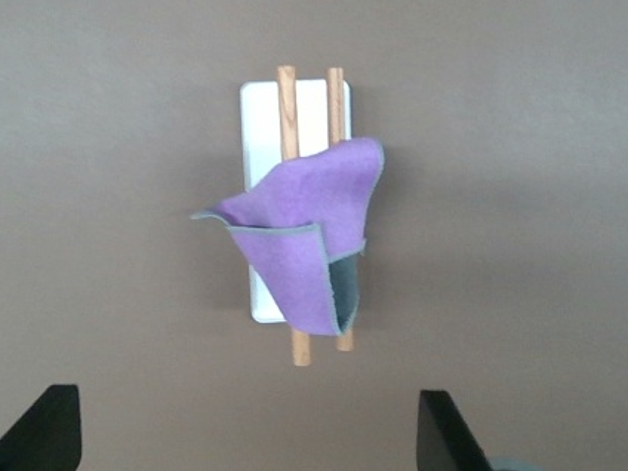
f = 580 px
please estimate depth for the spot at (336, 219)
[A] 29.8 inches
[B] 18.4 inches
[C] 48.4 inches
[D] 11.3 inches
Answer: [B] 18.4 inches
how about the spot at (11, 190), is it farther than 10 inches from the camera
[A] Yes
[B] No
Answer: [A] Yes
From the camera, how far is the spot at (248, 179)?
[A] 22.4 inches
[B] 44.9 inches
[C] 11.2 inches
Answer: [A] 22.4 inches
